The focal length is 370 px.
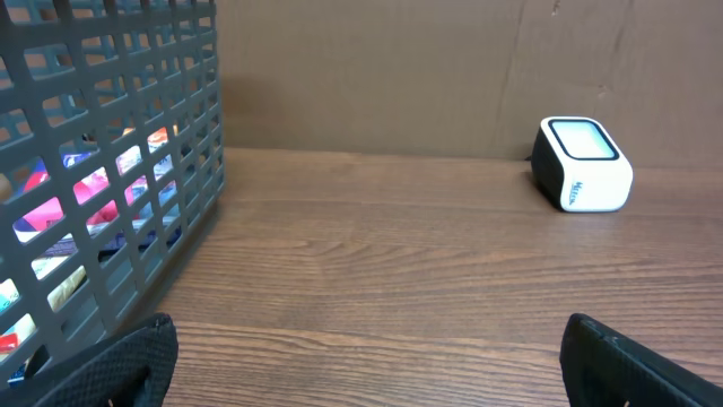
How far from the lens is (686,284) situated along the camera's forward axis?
358mm

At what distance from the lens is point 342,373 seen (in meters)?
0.269

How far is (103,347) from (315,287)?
27.7 centimetres

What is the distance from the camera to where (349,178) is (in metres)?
0.542

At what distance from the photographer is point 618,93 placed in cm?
55.2

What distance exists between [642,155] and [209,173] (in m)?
0.659

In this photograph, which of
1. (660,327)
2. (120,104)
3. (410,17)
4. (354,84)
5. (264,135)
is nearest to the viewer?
(120,104)

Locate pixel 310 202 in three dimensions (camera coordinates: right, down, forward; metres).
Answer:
(-0.070, -0.003, 0.478)

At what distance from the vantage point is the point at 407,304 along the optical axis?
329 millimetres

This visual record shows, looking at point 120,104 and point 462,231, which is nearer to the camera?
point 120,104

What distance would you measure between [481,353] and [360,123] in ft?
1.384

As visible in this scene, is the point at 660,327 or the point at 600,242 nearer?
the point at 660,327

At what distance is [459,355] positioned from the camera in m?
0.285

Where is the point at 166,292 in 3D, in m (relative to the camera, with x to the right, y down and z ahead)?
(-0.181, 0.080, 0.335)

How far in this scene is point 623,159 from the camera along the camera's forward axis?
1.501 ft

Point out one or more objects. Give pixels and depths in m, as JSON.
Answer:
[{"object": "basket wall", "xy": [107, 170], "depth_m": 0.212}, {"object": "scanner", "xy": [580, 166], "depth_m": 0.445}]

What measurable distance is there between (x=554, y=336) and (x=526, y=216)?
192 millimetres

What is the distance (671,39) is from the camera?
0.510 meters
